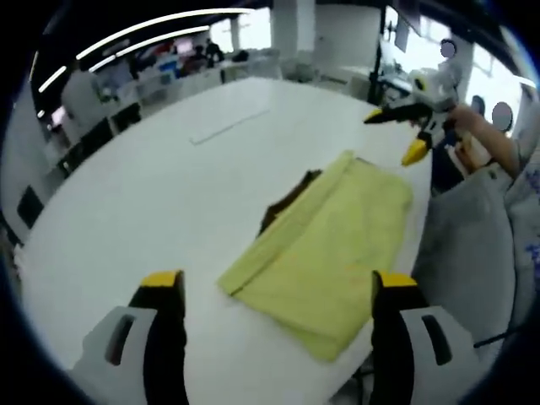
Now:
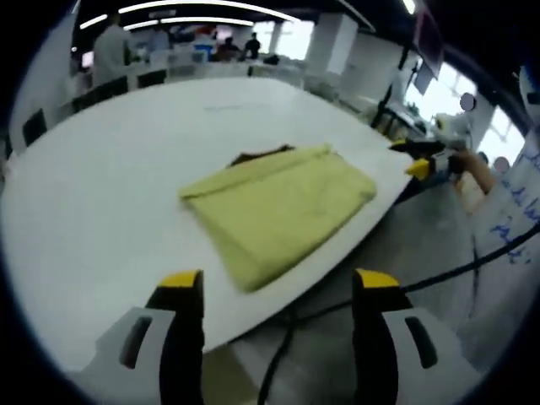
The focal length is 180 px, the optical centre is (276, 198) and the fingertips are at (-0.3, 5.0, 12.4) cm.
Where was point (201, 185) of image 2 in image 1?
[239, 271]
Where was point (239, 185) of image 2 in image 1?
[280, 253]
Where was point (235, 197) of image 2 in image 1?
[282, 270]
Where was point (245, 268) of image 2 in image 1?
[325, 348]
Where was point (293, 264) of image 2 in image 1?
[362, 325]
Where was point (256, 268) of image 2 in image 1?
[335, 345]
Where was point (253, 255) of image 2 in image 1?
[326, 334]
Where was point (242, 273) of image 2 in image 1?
[323, 352]
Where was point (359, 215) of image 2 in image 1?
[405, 235]
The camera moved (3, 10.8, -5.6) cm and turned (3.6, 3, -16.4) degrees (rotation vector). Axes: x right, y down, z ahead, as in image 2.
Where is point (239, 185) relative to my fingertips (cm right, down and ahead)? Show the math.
Same point in image 1: (280, 253)
Lens distortion: small
Without the rotation = (280, 253) rotated by (-3.6, -3, 16.4) degrees = (253, 263)
Parallax in y = 263 - 185 = 78 px
Pixels from centre = 263 - 198 = 65 px
Depth = (focal length × move down - pixels from centre × move ahead) / parallax = (180 × 10.8 - 65 × (-5.6)) / 78 = (1944 - (-364)) / 78 = 2308 / 78 = 29.6 cm
Right of the camera ≈ -6.2 cm
Down from the camera ≈ -2.3 cm
Offset = (right, down, depth) - fingertips = (-6.2, -2.3, 29.6) - (-0.3, 5.0, 12.4) = (-5.9, -7.3, 17.2) cm
Is that point where the fingertips would close? no
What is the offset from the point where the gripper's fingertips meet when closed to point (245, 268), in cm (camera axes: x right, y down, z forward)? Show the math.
Same point in image 1: (325, 348)
Lens distortion: too large to triangulate
Depth by eye ≈ 19.6 cm
Right of the camera ≈ -3.7 cm
Down from the camera ≈ 8.1 cm
Offset = (right, down, depth) - fingertips = (-3.7, 8.1, 19.6) - (-0.3, 5.0, 12.4) = (-3.4, 3.1, 7.2) cm
Is that point where the fingertips would close? no
